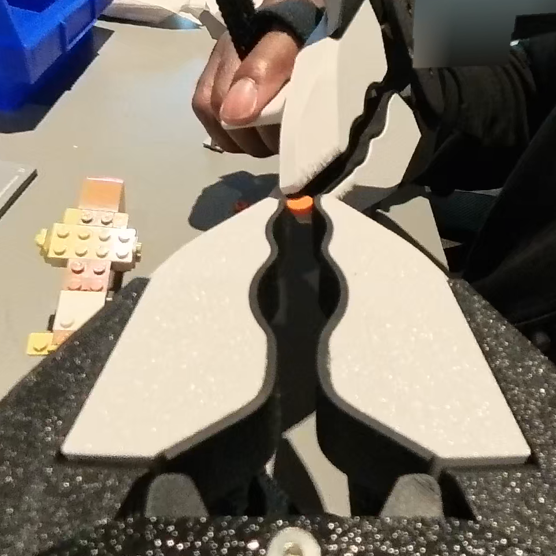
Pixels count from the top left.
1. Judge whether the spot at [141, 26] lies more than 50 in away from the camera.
nope
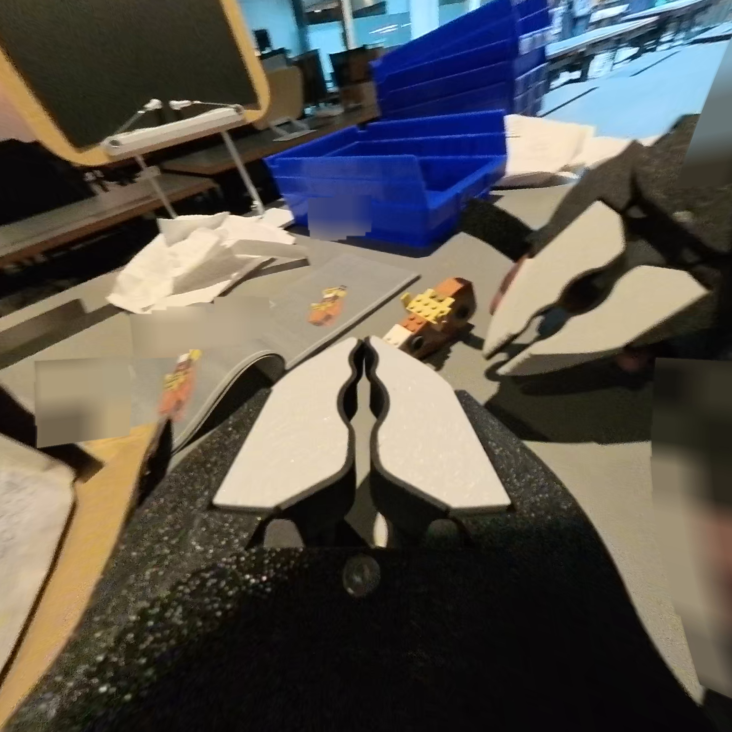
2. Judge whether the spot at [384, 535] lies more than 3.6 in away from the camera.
yep
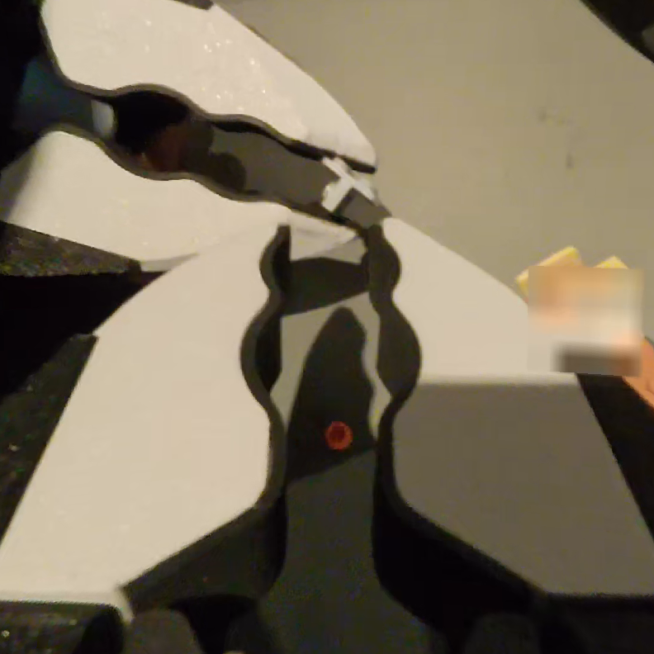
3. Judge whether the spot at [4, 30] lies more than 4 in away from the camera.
yep
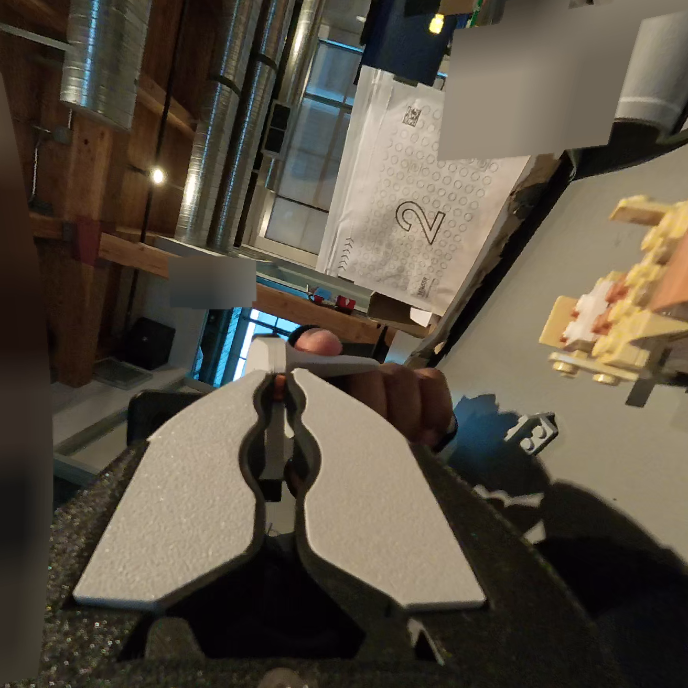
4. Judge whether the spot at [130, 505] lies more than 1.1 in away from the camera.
yep
